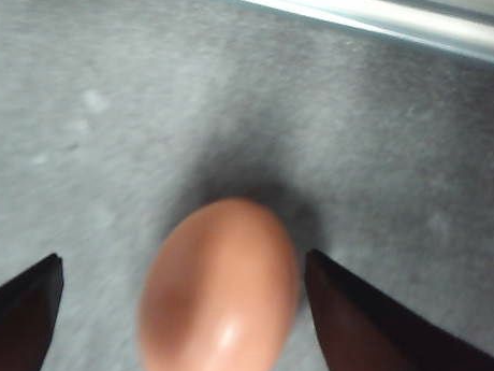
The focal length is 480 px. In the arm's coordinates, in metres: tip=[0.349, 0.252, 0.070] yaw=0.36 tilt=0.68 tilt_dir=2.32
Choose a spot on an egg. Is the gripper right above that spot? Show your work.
Egg: at (220, 301)
Spot straight below the gripper: (193, 267)
Gap right in the picture ≈ 0.008 m
Gap up in the picture ≈ -0.008 m
Picture right, in the arm's axes = (cos(yaw), sin(yaw)) = (cos(0.36), sin(0.36)) = (0.936, 0.352)
Picture up, in the arm's axes = (-sin(yaw), cos(yaw)) = (-0.352, 0.936)
Move = gap right * picture right + gap up * picture up = 0.008 * (0.936, 0.352) + (-0.008) * (-0.352, 0.936) = (0.010, -0.005) m
Goal = tip + move = (0.349, 0.252) + (0.010, -0.005) = (0.359, 0.247) m
Distance to move = sqrt(0.010^2 + (-0.005)^2) = 0.011 m
Lined up (within 0.02 m)? 0.011 < 0.02, so yes
